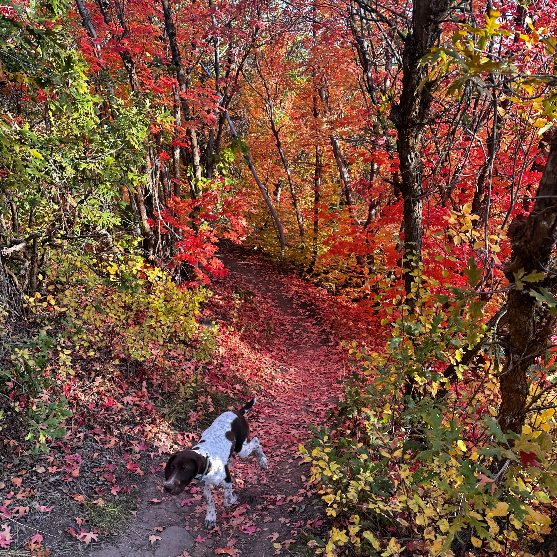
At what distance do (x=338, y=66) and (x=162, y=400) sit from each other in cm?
1116

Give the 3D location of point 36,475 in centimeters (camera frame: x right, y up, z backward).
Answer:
(-279, -227, -447)

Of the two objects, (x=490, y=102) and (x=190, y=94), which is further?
(x=190, y=94)

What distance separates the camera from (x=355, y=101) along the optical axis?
14.4 meters

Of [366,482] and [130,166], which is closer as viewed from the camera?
[366,482]

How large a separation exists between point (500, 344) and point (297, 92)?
16.4 m

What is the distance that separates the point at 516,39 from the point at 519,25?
17.6 inches

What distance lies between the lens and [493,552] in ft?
10.9

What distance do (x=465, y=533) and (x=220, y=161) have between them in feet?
33.3

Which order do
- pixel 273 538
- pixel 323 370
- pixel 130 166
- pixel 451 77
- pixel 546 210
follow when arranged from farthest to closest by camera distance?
pixel 323 370, pixel 130 166, pixel 451 77, pixel 273 538, pixel 546 210

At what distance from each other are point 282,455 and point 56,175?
217 inches

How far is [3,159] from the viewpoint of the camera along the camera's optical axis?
4336 mm

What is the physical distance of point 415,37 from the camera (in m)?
4.59

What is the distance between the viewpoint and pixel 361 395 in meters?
4.98

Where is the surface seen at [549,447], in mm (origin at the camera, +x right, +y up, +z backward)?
(1584, -989, -2266)

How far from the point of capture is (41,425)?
4.63 meters

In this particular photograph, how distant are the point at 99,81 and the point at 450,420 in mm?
8745

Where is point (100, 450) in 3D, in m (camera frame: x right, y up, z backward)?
(-2.39, -2.30, -5.19)

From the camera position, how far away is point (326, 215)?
1395 cm

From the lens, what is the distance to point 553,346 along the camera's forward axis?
269 cm

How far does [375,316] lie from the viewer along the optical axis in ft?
27.1

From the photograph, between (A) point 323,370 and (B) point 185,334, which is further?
(A) point 323,370

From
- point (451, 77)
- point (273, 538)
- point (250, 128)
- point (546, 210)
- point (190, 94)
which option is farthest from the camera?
point (250, 128)
